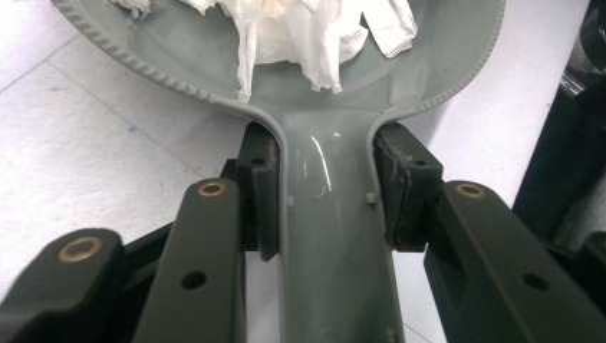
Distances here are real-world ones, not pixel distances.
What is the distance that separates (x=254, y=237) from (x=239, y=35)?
0.248 ft

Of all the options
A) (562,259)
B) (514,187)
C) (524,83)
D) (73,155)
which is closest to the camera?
(562,259)

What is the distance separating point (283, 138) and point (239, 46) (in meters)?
0.045

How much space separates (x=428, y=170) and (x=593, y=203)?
251 mm

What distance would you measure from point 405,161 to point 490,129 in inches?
4.34

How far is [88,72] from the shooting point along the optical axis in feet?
0.398

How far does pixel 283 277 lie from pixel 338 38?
87mm

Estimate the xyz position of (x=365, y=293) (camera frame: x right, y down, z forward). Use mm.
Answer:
(15, 30, 76)

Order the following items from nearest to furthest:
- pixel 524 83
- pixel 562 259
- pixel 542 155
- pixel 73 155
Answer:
pixel 562 259, pixel 73 155, pixel 524 83, pixel 542 155

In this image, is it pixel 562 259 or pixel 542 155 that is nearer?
pixel 562 259

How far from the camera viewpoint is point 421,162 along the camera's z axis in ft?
0.258

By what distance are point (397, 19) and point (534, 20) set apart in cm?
12.4

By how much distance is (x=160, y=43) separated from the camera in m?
0.106

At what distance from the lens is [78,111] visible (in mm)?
117

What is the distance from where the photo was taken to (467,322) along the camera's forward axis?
60 mm

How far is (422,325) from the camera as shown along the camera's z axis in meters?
0.125

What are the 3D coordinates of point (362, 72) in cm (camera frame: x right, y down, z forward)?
(2.4, -4.1, 12.8)

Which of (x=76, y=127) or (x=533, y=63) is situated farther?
(x=533, y=63)

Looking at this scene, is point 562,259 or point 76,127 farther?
point 76,127

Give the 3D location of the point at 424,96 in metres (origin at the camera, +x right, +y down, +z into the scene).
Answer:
(0.041, -0.025, 0.105)

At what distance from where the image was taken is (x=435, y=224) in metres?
0.077

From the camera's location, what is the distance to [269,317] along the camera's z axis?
4.40 inches

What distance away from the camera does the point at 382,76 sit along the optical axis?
0.421 feet
